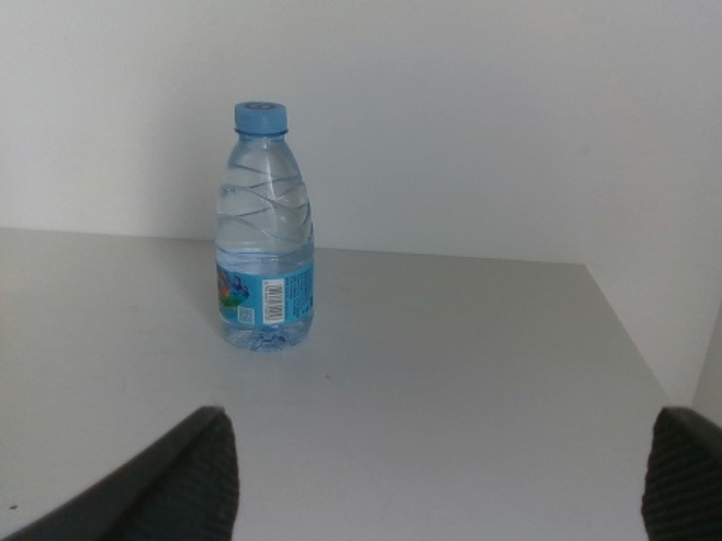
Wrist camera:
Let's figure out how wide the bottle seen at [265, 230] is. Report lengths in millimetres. 64
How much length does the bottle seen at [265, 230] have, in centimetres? 17.2
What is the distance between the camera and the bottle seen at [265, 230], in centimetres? 45.9
